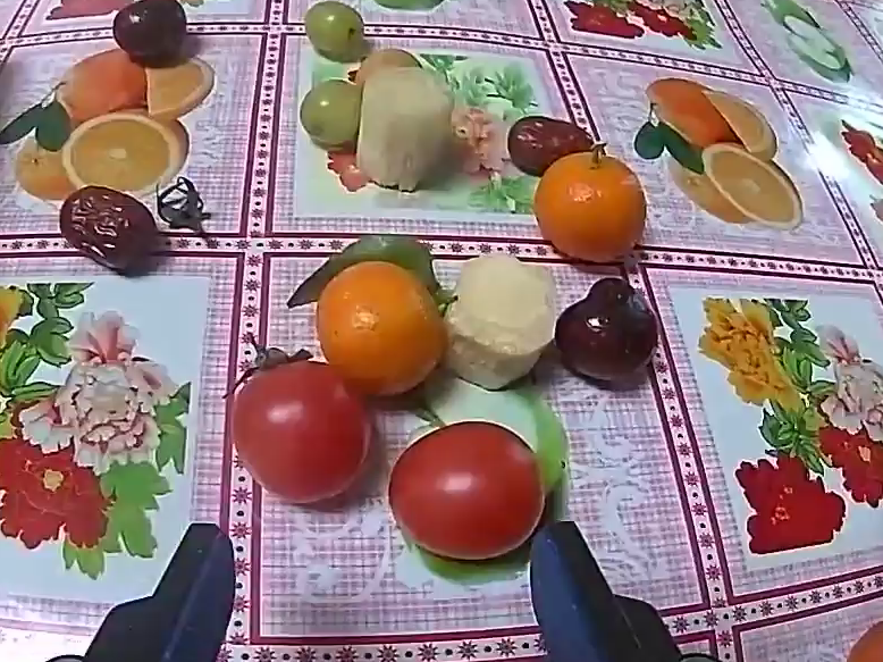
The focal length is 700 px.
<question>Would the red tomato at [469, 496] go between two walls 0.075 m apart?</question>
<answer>Yes.</answer>
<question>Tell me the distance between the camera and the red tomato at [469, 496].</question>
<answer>0.149 m.</answer>
